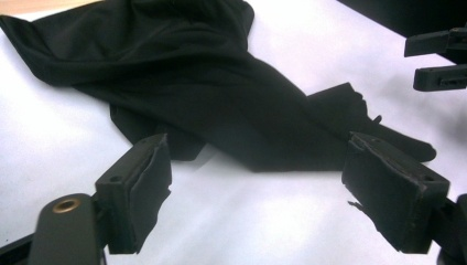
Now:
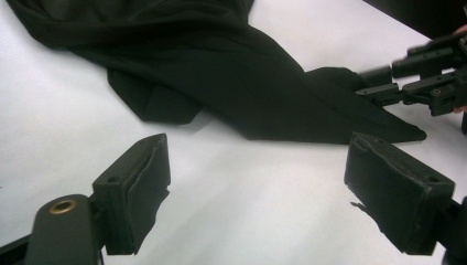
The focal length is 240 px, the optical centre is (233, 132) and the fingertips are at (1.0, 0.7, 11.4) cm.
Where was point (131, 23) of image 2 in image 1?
[132, 60]
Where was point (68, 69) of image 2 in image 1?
[71, 107]
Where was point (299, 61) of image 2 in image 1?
[301, 87]
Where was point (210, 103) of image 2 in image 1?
[212, 137]
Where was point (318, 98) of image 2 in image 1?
[322, 126]
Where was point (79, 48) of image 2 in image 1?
[83, 84]
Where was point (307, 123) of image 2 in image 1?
[311, 151]
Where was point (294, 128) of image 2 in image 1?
[298, 157]
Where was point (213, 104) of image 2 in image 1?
[214, 138]
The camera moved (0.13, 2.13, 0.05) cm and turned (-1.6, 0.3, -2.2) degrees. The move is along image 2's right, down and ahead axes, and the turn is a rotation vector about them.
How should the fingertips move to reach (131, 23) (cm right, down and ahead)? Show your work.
Match in image 1: (132, 60)
Lens distortion: small
Corrected for the turn = (132, 60) rotated by (1.6, -0.3, 2.2) degrees = (133, 49)
Shift in y = 49 - 23 = 26 px
Pixels from centre = 49 - 132 = -83 px
Depth = (focal length * move down - pixels from centre * move ahead) / shift = (240 * 2.13 - (-83) * 0.05) / 26 = (511.2 - (-4.15)) / 26 = 515.35 / 26 = 19.8 cm
Right of the camera = (x - centre x) * depth / focal length = (131 - 233) * 19.8 / 240 = -8.4 cm
Down from the camera = (y - centre y) * depth / focal length = (23 - 132) * 19.8 / 240 = -9.0 cm
Offset = (right, down, depth) - fingertips = (-8.4, -9.0, 19.8) - (1.0, 0.7, 11.4) = (-9.4, -9.7, 8.4) cm
Between the fingers? no
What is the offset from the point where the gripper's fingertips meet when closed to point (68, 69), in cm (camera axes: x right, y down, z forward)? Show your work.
Match in image 1: (71, 107)
Lens distortion: small
Corrected for the turn = (71, 107) rotated by (1.6, -0.3, 2.2) degrees = (70, 94)
Shift in y = 94 - 69 = 25 px
Pixels from centre = 94 - 132 = -38 px
Depth = (focal length * move down - pixels from centre * move ahead) / shift = (240 * 2.13 - (-38) * 0.05) / 25 = (511.2 - (-1.9)) / 25 = 513.1 / 25 = 20.5 cm
Right of the camera ≈ -14.2 cm
Down from the camera ≈ -5.5 cm
Offset = (right, down, depth) - fingertips = (-14.2, -5.5, 20.5) - (1.0, 0.7, 11.4) = (-15.2, -6.2, 9.1) cm
Between the fingers? no
